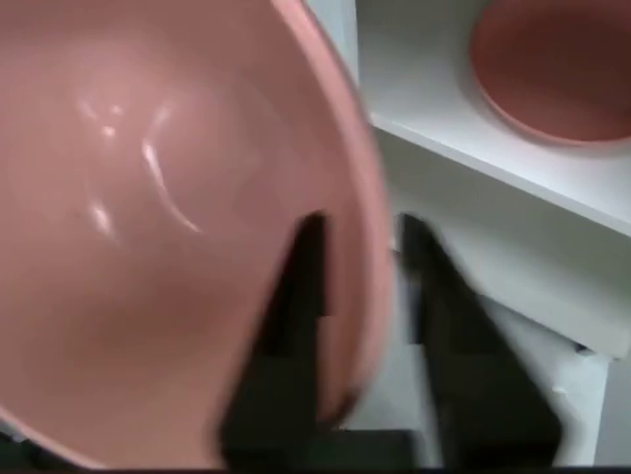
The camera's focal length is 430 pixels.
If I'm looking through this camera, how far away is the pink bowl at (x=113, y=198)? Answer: around 176 millimeters
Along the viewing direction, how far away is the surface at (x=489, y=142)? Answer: around 322 millimeters
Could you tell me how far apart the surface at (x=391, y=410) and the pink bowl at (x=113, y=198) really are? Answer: around 572 millimeters
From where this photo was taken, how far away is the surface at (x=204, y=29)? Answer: around 146 millimeters
